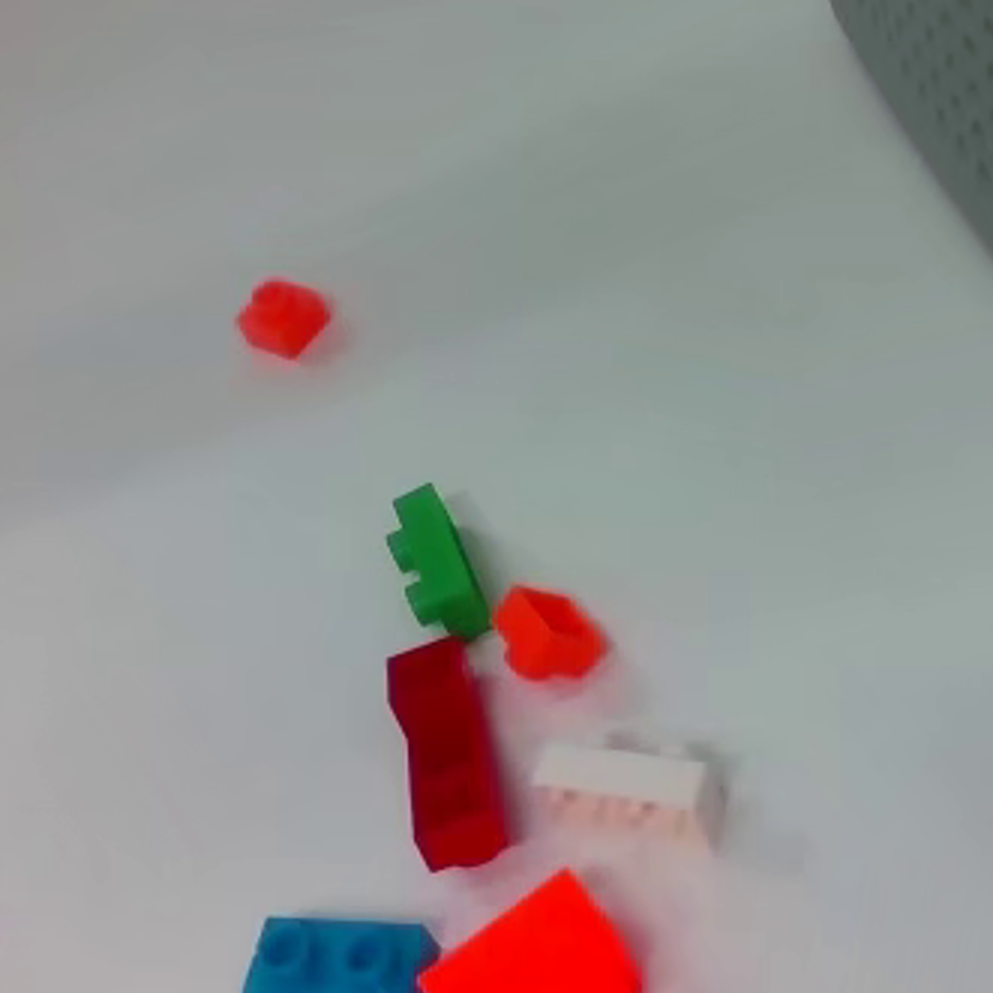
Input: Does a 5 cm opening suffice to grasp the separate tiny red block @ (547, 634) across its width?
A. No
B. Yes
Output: B
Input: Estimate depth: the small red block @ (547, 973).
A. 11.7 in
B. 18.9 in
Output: A
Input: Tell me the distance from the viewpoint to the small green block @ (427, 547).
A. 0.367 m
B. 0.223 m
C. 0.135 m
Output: A
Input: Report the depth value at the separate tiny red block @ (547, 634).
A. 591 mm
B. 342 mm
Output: B
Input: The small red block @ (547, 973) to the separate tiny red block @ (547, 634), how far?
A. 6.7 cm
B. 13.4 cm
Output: A
